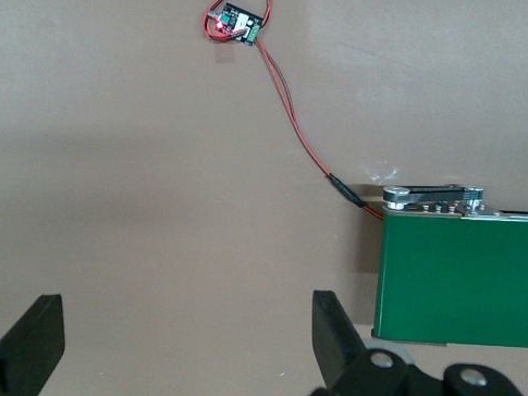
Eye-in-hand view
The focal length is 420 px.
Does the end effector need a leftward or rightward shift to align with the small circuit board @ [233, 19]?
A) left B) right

B

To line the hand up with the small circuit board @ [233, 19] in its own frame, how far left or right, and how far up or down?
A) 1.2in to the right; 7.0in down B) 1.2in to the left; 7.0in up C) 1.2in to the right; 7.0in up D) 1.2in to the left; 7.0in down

C

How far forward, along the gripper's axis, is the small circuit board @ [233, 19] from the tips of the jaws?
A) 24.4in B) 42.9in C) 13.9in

C

